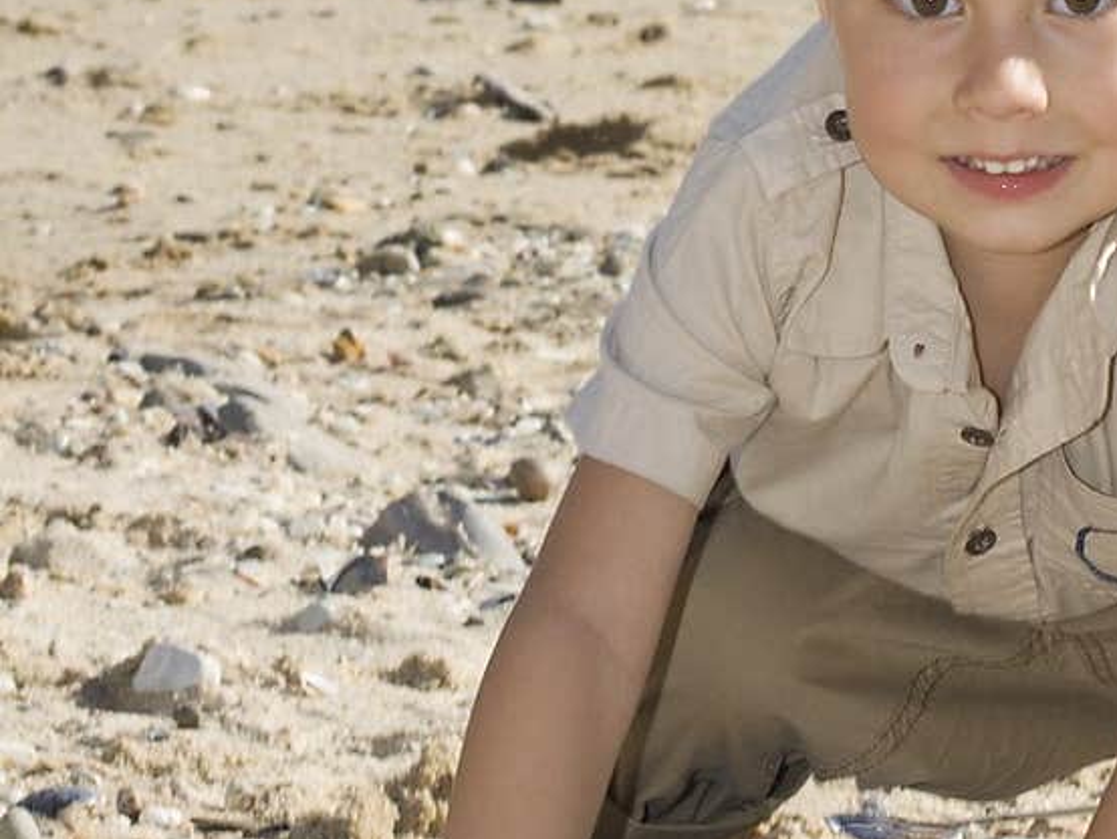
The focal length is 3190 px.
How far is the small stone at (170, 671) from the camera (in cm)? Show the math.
Edges: (132, 670), (221, 682)
True span ≈ 11.2 cm
Span in the image = √((221 - 132)² + (682 - 670)²) = 90 px
Depth = focal length × true span / span in the image = 3190 × 11.2 / 90 = 397.0 cm
